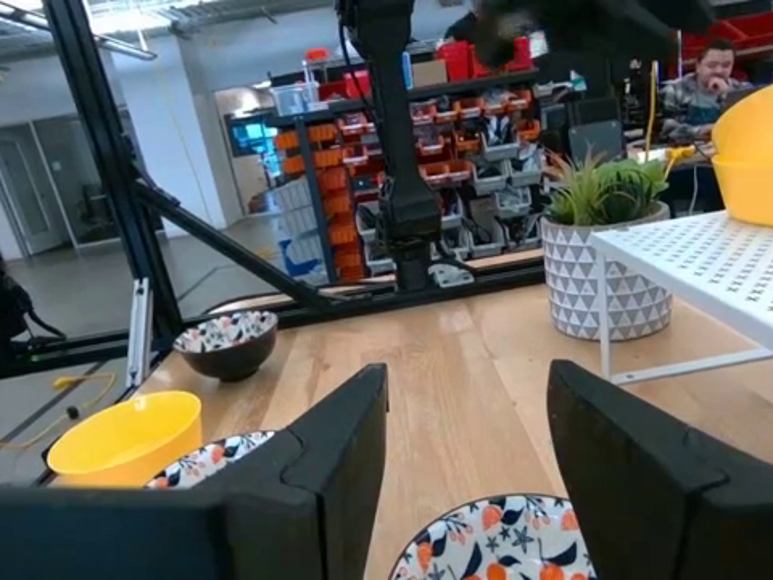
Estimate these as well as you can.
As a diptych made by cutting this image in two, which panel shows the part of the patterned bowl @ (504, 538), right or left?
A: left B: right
B: right
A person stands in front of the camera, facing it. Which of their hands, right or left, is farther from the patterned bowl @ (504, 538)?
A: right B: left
A: right
